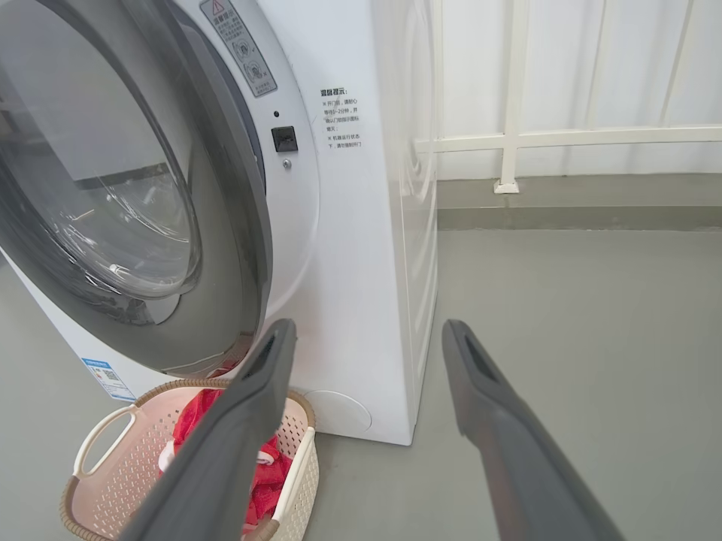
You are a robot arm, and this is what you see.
How far off is the white railing at pixel [515, 134] from the surface at [297, 442] in centimeters?
103.8 cm

Between the white railing at pixel [515, 134] and the surface at [359, 182], what's closest to the camera?
the surface at [359, 182]

whats closer to the camera the surface at [456, 276] or the surface at [571, 309]
the surface at [571, 309]

